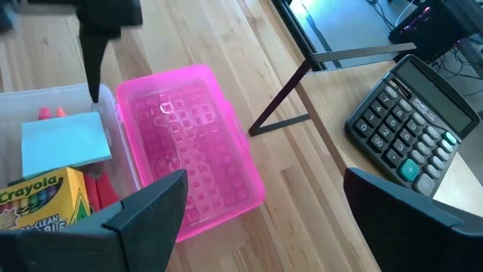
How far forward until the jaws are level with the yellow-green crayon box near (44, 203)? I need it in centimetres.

Close to 9.0 cm.

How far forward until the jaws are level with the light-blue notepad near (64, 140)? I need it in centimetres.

Close to 14.5 cm.

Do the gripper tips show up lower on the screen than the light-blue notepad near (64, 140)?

Yes.

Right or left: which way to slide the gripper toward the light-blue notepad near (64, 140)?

Pretty sure it's left.

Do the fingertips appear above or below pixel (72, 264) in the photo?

The fingertips appear above pixel (72, 264) in the photo.

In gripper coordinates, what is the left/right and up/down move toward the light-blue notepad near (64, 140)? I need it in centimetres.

Move the gripper 20.4 cm left and 4.0 cm down.

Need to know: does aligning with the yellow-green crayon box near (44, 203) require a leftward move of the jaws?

Yes

